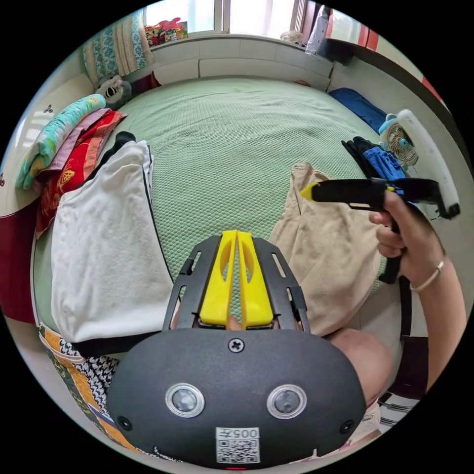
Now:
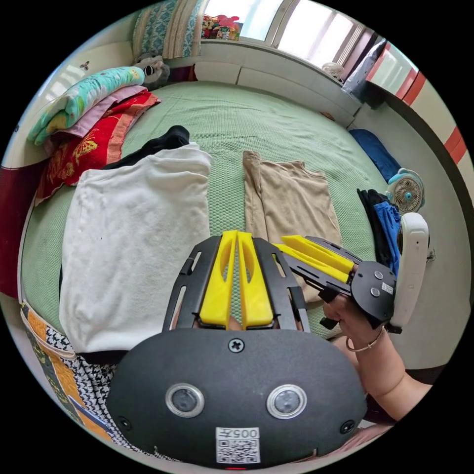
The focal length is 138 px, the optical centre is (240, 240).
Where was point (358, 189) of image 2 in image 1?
[343, 141]
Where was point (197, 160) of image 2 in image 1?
[129, 153]
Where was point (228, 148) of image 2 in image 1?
[184, 135]
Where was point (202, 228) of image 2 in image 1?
[139, 211]
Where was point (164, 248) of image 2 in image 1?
[116, 238]
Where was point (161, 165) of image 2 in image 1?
[109, 169]
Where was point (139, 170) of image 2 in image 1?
[97, 180]
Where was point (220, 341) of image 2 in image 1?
on the gripper
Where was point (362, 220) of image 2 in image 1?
[353, 172]
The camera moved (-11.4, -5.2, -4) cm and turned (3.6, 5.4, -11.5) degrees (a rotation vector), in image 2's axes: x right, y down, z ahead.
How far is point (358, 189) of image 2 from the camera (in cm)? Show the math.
Same point in image 1: (343, 141)
Lens distortion: too large to triangulate
Estimated depth ~ 51.7 cm
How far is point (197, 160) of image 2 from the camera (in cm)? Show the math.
Same point in image 1: (129, 153)
Lens distortion: too large to triangulate
Estimated depth ~ 20.9 cm
